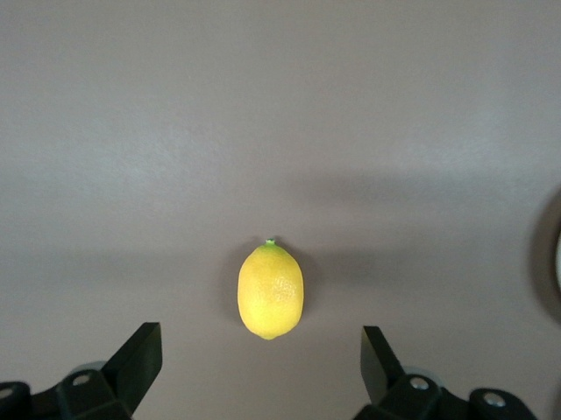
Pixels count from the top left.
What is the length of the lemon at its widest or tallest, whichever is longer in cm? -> 9.3
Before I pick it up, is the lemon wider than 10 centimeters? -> nope
